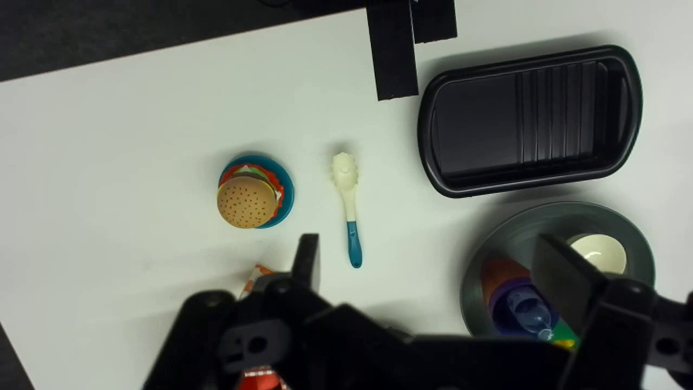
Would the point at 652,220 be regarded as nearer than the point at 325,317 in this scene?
No

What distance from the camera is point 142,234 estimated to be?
1.800 ft

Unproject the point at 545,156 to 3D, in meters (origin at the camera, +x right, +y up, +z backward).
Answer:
(0.248, 0.049, -0.501)

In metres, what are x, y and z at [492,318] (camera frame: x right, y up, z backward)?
(0.168, -0.142, -0.462)

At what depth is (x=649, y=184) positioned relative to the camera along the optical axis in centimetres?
51.7

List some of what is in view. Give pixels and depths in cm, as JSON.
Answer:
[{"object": "toy burger", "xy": [246, 201], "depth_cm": 46.0}, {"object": "pasta spoon", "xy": [348, 209], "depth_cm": 51.9}, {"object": "teal saucer", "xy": [288, 189], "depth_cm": 51.1}]

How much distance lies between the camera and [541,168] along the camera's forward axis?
0.50 metres

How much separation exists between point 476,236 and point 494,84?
20.1 centimetres

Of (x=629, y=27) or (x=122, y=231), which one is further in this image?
(x=122, y=231)

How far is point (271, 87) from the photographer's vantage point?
1.593 feet

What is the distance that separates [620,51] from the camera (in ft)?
1.45

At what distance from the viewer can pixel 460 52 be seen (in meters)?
0.47

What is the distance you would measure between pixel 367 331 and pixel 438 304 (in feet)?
1.70

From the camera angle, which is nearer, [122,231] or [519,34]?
[519,34]

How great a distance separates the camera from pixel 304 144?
506mm

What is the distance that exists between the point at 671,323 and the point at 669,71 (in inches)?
19.80

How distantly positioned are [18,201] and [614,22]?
78.4cm

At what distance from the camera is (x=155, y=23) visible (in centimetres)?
122.5
